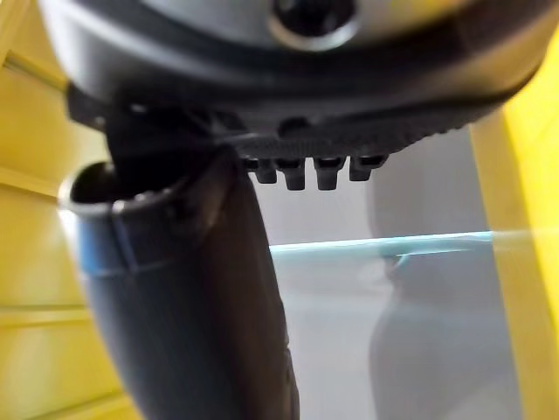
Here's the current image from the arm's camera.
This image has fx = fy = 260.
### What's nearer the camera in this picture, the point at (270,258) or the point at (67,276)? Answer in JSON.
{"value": "point at (270,258)"}

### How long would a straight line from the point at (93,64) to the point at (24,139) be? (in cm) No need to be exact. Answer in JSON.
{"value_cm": 10}

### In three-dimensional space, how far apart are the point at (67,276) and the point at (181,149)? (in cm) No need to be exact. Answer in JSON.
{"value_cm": 11}

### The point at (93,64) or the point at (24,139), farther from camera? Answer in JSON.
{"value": "point at (24,139)"}

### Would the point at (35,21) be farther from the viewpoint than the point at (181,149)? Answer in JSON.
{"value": true}

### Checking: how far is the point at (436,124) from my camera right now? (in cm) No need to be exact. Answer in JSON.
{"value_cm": 6}

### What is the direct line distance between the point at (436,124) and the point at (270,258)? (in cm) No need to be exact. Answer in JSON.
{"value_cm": 5}

